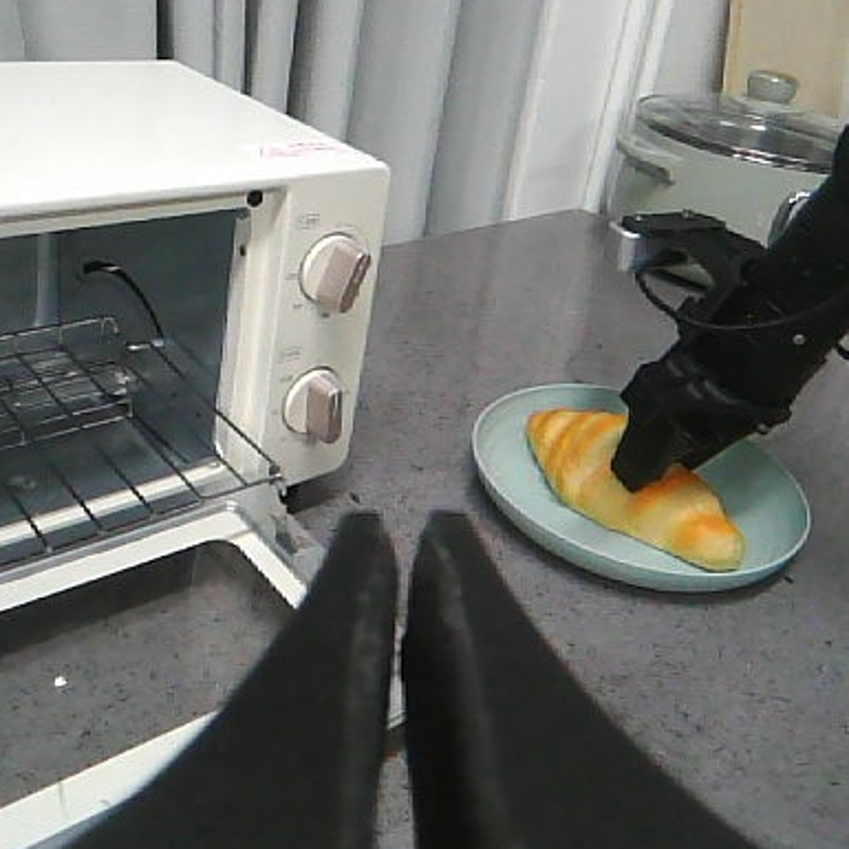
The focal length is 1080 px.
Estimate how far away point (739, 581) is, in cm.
58.1
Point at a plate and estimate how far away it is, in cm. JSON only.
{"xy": [757, 490], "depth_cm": 67.9}
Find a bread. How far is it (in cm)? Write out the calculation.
Pixel: (675, 512)
Edge pixels: (535, 412), (731, 569)
Apparent size = √((731 − 535)² + (569 − 412)²) = 251 px
Actual size ≈ 15.0 cm
Depth = focal length × actual size / apparent size = 1080 × 15.0 / 251 = 64.5 cm
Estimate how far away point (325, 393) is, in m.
0.536
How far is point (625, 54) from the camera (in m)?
1.124
